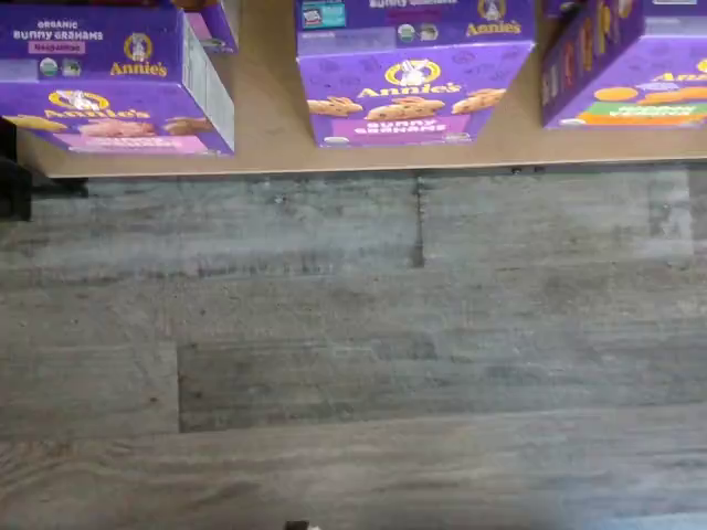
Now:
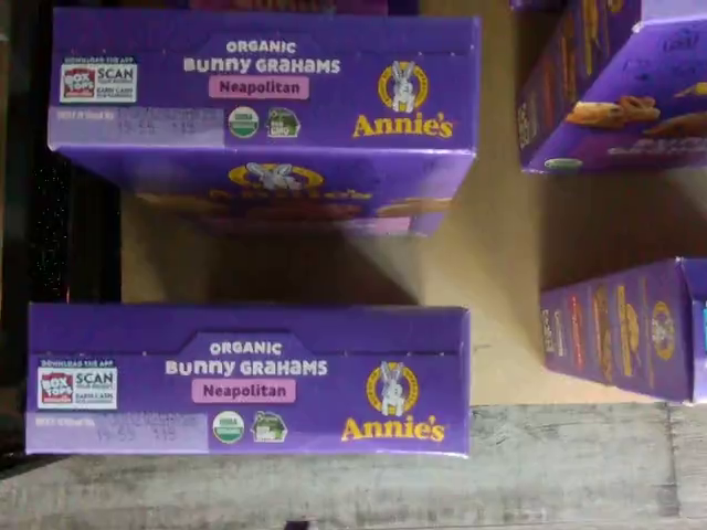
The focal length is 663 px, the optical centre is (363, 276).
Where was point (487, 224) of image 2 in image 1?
[278, 46]
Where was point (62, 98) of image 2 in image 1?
out of view
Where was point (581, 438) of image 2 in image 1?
[358, 215]
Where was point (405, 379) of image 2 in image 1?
[146, 43]
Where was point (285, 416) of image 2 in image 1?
[80, 62]
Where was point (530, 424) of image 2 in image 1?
[323, 206]
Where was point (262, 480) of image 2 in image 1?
[129, 247]
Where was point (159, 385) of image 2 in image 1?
[11, 45]
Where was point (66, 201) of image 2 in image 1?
out of view
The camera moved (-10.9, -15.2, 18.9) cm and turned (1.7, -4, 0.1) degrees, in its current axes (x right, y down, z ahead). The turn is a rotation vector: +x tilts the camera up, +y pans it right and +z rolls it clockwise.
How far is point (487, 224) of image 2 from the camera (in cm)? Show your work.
In image 1: (278, 46)
Lens distortion: small
Corrected for the turn = (278, 46) rotated by (-1.7, 4, -0.1) degrees = (325, 69)
Parallax in x = 325 − 487 = -162 px
Pixels from centre = 325 − 363 = -38 px
Depth = (focal length × move right − pixels from centre × move ahead) / parallax = (663 × (-10.9) − (-38) × 18.9) / (-162) = (-7226.7 − (-718.2)) / (-162) = -6508.5 / (-162) = 40.2 cm
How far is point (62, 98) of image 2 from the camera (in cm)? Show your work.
In image 1: out of view, so can't triangulate
Depth ≈ 21.4 cm
